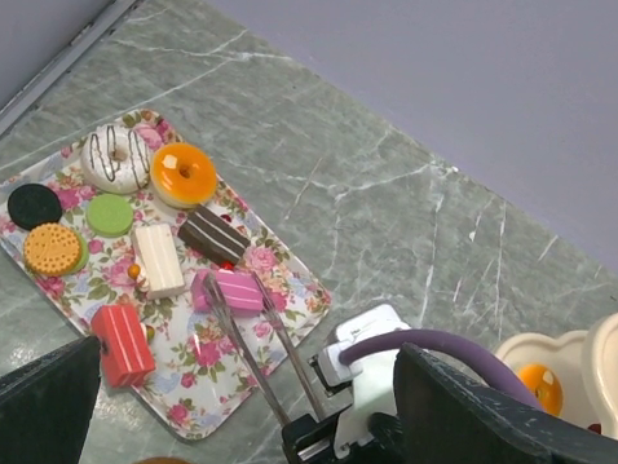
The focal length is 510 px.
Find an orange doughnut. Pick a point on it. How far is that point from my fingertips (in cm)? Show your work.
Where the fingertips would meet: at (245, 353), depth ≈ 14.9 cm
Orange doughnut: at (182, 172), depth ≈ 51.3 cm
Ahead = object depth − fingertip depth = 51.3 − 14.9 = 36.4 cm
Right of the fingertips ≈ -7.8 cm
Down from the fingertips ≈ -14.0 cm
Distance = √(ahead² + right² + down²) = √(36.4² + (-7.8)² + (-14.0)²) = 39.8 cm
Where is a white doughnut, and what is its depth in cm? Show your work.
Pixel: (114, 153)
Edges: (80, 158), (149, 158)
Apparent span = 149 − 80 = 69 px
True span ≈ 6.4 cm
Depth = focal length × true span ÷ apparent span = 510 × 6.4 ÷ 69 = 47.3 cm
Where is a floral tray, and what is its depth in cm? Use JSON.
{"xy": [199, 383], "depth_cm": 46.9}
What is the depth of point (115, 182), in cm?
48.4
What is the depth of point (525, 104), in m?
0.590
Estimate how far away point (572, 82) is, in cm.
54.9
